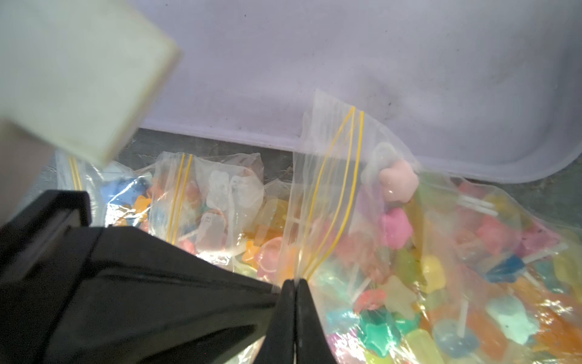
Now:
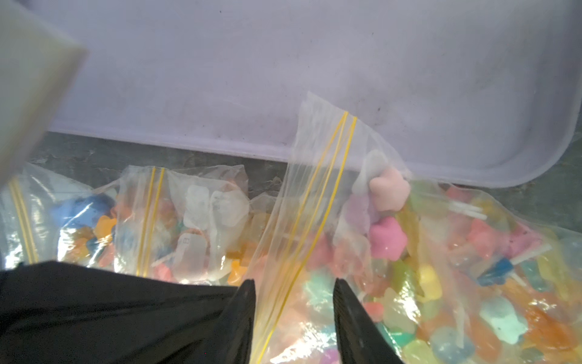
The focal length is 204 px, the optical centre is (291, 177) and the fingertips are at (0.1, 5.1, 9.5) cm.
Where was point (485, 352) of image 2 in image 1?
[490, 348]
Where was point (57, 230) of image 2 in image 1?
[104, 206]
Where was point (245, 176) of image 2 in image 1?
[261, 163]
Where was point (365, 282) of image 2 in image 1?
[370, 269]
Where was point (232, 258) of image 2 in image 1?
[247, 238]
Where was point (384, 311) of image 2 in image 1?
[387, 298]
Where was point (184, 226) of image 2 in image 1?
[206, 207]
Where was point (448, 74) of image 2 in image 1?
[461, 70]
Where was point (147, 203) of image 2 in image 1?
[177, 185]
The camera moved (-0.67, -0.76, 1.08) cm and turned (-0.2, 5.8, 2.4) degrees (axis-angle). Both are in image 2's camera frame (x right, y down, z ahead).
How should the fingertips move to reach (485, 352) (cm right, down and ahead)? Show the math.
In image 1: (490, 348)
Lens distortion: small
Corrected for the turn = (490, 348) rotated by (0.2, -5.8, -2.4) degrees = (459, 325)
Shift in y = 325 - 352 = -27 px
Pixels from centre = 325 - 177 = 148 px
Depth = (focal length * move down - pixels from centre * move ahead) / shift = (204 * (-0.76) - 148 * 1.08) / (-27) = (-155.04 - 159.84) / (-27) = -314.88 / (-27) = 11.7 cm
Right of the camera ~ 11.1 cm
Down from the camera ~ 9.3 cm
Offset = (right, down, depth) - fingertips = (11.1, 9.3, 11.7) - (0.1, 5.1, 9.5) = (11.0, 4.2, 2.2) cm
If I closed now, would that point be between the fingertips? no
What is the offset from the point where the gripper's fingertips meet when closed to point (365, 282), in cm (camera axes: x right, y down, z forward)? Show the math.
In image 1: (370, 269)
Lens distortion: small
Corrected for the turn = (370, 269) rotated by (0.2, -5.8, -2.4) degrees = (351, 262)
Shift in y = 262 - 282 = -20 px
Pixels from centre = 262 - 177 = 85 px
Depth = (focal length * move down - pixels from centre * move ahead) / shift = (204 * (-0.76) - 85 * 1.08) / (-20) = (-155.04 - 91.8) / (-20) = -246.84 / (-20) = 12.3 cm
Right of the camera ~ 4.5 cm
Down from the camera ~ 5.9 cm
Offset = (right, down, depth) - fingertips = (4.5, 5.9, 12.3) - (0.1, 5.1, 9.5) = (4.4, 0.8, 2.8) cm
If I closed now, would that point be between the fingertips? no
